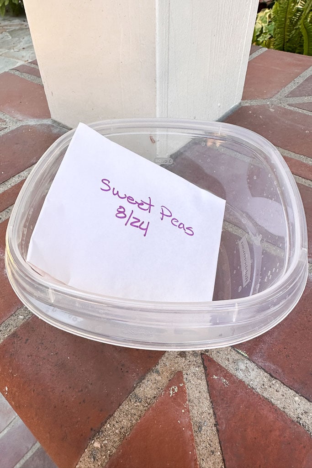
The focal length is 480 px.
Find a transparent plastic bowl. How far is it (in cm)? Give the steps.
Position in the image: (241, 254)
Edge pixels: (10, 280), (302, 215)
Apparent size = sqrt((302 - 10)^2 + (280 - 215)^2) = 299 px
Actual size: about 16.4 cm
Depth = focal length * actual size / apparent size = 480 * 16.4 / 299 = 26.3 cm
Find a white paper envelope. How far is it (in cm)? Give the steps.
Position in the image: (126, 226)
Edge pixels: (47, 194), (216, 264)
Apparent size = sqrt((216 - 47)^2 + (264 - 194)^2) = 183 px
Actual size: about 10.1 cm
Depth = focal length * actual size / apparent size = 480 * 10.1 / 183 = 26.5 cm
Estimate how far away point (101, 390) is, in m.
0.224
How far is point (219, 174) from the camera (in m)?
0.319
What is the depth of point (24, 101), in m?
0.413
